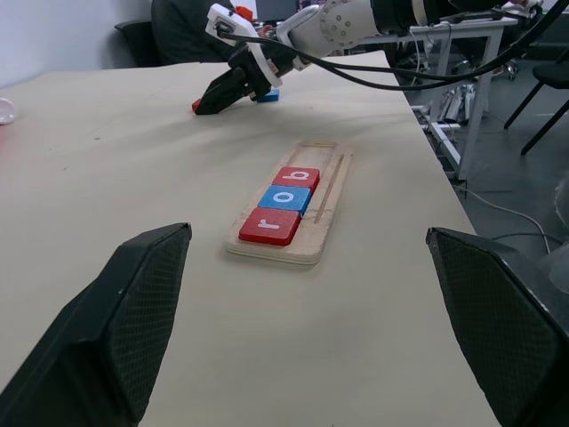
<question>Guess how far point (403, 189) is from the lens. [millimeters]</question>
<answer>About 270 mm</answer>
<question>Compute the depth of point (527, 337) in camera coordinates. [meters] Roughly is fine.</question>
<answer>About 0.06 m</answer>
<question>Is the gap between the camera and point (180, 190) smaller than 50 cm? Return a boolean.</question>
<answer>True</answer>
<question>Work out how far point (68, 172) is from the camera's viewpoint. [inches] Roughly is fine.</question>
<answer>About 13 in</answer>
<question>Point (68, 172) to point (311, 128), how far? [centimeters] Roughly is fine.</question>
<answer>About 25 cm</answer>
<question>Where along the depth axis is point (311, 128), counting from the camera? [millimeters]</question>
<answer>About 376 mm</answer>
